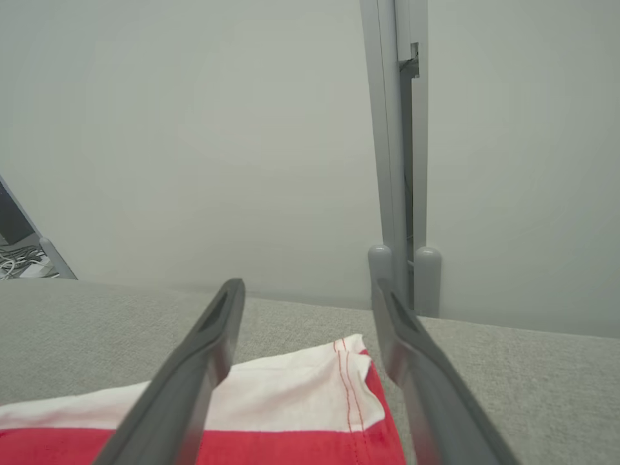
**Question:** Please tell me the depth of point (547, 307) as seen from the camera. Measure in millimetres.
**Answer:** 465 mm

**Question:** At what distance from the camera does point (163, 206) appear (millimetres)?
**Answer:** 663 mm

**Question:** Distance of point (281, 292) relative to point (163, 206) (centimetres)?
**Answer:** 30.4 cm

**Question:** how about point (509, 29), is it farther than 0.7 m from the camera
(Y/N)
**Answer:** N

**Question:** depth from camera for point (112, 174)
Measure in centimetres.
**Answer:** 67.0 cm

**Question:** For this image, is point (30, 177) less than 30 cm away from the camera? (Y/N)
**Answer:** N

